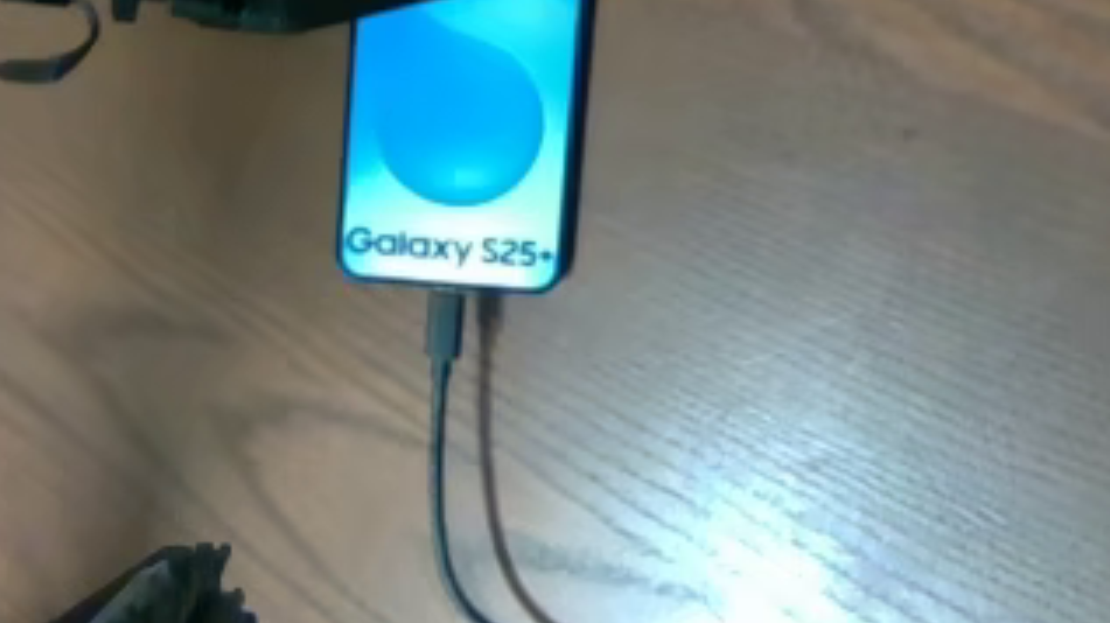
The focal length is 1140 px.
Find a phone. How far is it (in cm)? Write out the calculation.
Position in the image: (463, 110)
Endpoints: (356, 38), (587, 57)
Apparent size = √((587 - 356)² + (57 - 38)²) = 232 px
Physical size ≈ 7.8 cm
Distance = focal length × physical size / apparent size = 1140 × 7.8 / 232 = 38.3 cm
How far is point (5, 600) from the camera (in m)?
0.509
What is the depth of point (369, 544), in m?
0.426
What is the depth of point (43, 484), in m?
0.495
